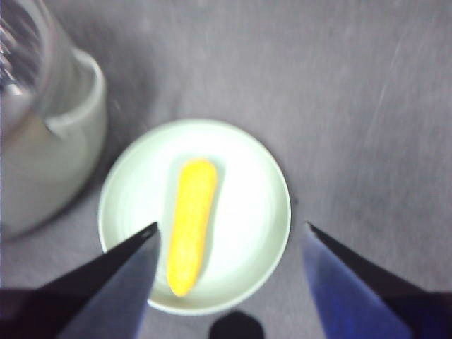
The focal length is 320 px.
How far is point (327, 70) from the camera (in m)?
0.428
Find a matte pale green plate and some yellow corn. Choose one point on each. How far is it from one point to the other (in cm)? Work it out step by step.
Matte pale green plate: at (248, 226), depth ≈ 35.0 cm
Yellow corn: at (198, 173), depth ≈ 33.2 cm
Gap across the image ≈ 7.9 cm
Depth gap = 35.0 - 33.2 = 1.8 cm
Distance = √(gap across the image² + depth gap²) = √(7.9² + 1.8²) = 8.1 cm
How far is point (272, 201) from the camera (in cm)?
35.3
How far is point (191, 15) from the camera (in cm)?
45.8
